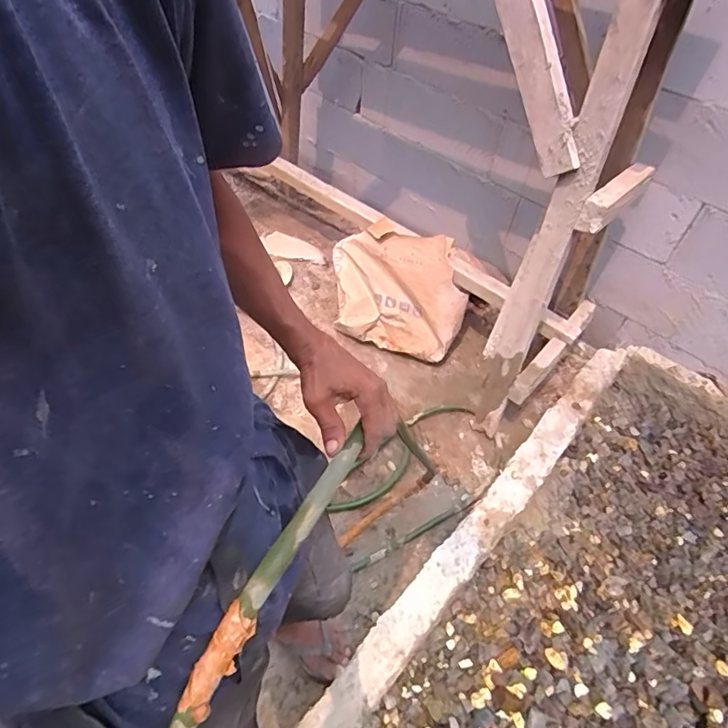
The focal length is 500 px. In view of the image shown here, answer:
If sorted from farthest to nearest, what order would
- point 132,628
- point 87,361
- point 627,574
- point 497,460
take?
point 497,460 → point 627,574 → point 132,628 → point 87,361

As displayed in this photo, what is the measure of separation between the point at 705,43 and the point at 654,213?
0.380 m

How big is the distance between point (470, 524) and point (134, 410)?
911 millimetres

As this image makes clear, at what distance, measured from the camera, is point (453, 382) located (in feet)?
5.080

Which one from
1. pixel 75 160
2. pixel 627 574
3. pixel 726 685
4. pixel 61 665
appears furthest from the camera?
pixel 627 574

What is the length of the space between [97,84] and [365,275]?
4.593 feet

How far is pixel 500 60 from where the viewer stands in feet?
4.407

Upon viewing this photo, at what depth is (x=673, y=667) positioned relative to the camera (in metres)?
0.935

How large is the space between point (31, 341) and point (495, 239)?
1.635 meters

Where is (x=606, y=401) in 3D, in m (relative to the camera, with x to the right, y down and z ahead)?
(0.653, 0.100, 1.359)

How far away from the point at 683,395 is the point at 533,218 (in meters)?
0.673

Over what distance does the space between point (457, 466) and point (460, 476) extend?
32 millimetres

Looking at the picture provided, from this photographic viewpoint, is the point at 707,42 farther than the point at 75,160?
Yes

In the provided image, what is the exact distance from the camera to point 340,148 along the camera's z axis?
1.956 m

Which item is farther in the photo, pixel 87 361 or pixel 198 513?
pixel 198 513

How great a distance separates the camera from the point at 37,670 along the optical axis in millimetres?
251

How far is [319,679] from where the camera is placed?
1.019 metres

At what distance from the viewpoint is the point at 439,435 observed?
4.769 feet

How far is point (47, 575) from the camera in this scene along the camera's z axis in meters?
0.225

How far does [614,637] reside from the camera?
0.953m

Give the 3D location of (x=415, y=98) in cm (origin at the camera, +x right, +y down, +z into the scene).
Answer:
(16.4, -84.8, 161.5)

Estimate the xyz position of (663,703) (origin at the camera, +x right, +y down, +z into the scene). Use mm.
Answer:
(530, 602, 894)
